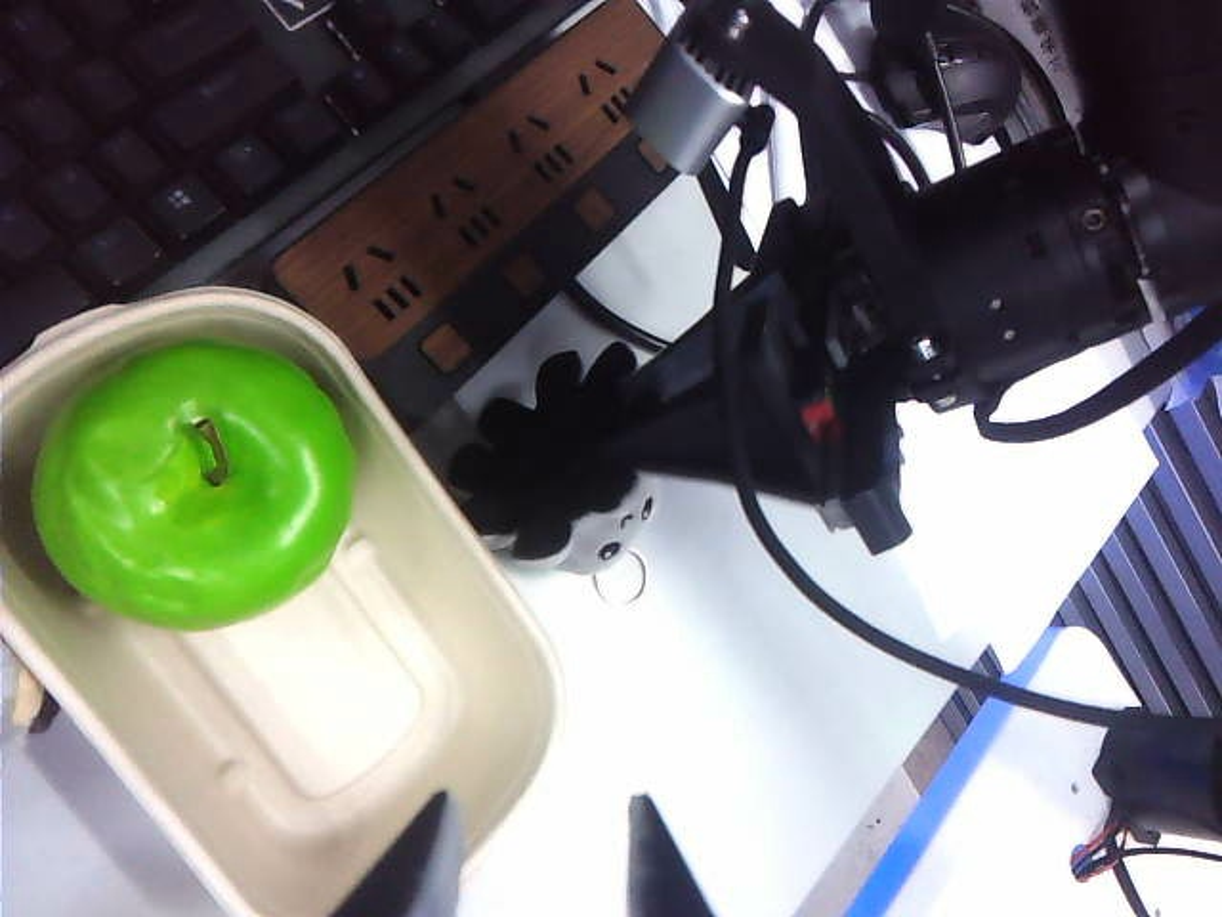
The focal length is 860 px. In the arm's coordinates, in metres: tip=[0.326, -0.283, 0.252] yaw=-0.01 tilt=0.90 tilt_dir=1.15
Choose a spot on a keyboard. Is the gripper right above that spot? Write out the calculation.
Keyboard: pixel (134, 134)
Going straight down, the gripper lands at: (286, 742)
Error right in the image: about -0.071 m
Error up in the image: about 0.167 m
Image right, in the arm's axes = (cos(yaw), sin(yaw)) = (cos(-0.01), sin(-0.01)) = (1.000, -0.010)
Image up, in the arm's axes = (-sin(yaw), cos(yaw)) = (0.010, 1.000)
Move = error right * image right + error up * image up = -0.071 * (1.000, -0.010) + 0.167 * (0.010, 1.000) = (-0.069, 0.168) m
New position = tip + move = (0.326, -0.283) + (-0.069, 0.168) = (0.257, -0.115) m
Length of the move = sqrt((-0.069)^2 + 0.168^2) = 0.182 m
Lined up (within 0.02 m)? 0.182 >= 0.02, so no
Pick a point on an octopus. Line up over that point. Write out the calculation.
Octopus: pixel (583, 541)
Going straight down, the gripper lands at: (286, 742)
Error right in the image: about 0.080 m
Error up in the image: about 0.068 m
Image right, in the arm's axes = (cos(yaw), sin(yaw)) = (cos(-0.01), sin(-0.01)) = (1.000, -0.010)
Image up, in the arm's axes = (-sin(yaw), cos(yaw)) = (0.010, 1.000)
Move = error right * image right + error up * image up = 0.080 * (1.000, -0.010) + 0.068 * (0.010, 1.000) = (0.081, 0.067) m
New position = tip + move = (0.326, -0.283) + (0.081, 0.067) = (0.407, -0.216) m
Length of the move = sqrt(0.081^2 + 0.067^2) = 0.105 m
Lined up to begin with (within 0.02 m)? 0.105 >= 0.02, so no
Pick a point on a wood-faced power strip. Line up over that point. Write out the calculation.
Wood-faced power strip: pixel (478, 211)
Going straight down, the gripper lands at: (286, 742)
Error right in the image: about 0.034 m
Error up in the image: about 0.183 m
Image right, in the arm's axes = (cos(yaw), sin(yaw)) = (cos(-0.01), sin(-0.01)) = (1.000, -0.010)
Image up, in the arm's axes = (-sin(yaw), cos(yaw)) = (0.010, 1.000)
Move = error right * image right + error up * image up = 0.034 * (1.000, -0.010) + 0.183 * (0.010, 1.000) = (0.036, 0.183) m
New position = tip + move = (0.326, -0.283) + (0.036, 0.183) = (0.362, -0.100) m
Length of the move = sqrt(0.036^2 + 0.183^2) = 0.187 m
Lined up to begin with (within 0.02 m)? 0.187 >= 0.02, so no
